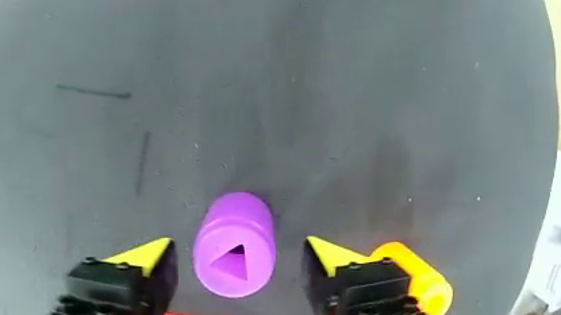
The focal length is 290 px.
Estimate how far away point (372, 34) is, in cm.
14.2
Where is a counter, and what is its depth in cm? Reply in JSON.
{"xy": [238, 29], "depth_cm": 14.6}
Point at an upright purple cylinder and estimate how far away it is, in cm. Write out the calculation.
Pixel: (233, 245)
Opposite edges: (193, 245), (275, 245)
Span in the image = 275 - 193 = 82 px
Actual span ≈ 3.0 cm
Depth = focal length · actual span / span in the image = 290 · 3.0 / 82 = 10.6 cm
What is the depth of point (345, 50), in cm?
14.3
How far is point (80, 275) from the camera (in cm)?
7.0
